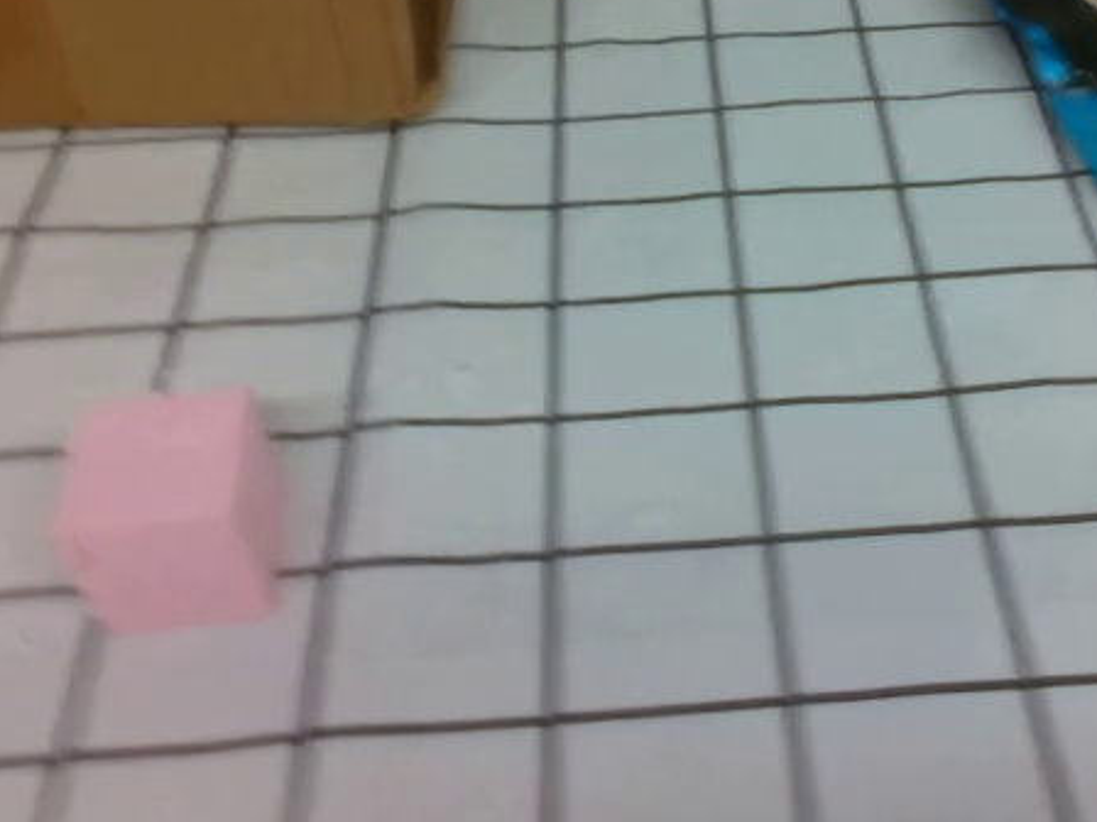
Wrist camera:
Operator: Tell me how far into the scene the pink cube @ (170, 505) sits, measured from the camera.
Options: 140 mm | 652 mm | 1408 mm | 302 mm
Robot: 302 mm
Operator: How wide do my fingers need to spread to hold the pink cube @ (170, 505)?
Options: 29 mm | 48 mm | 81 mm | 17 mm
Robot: 48 mm
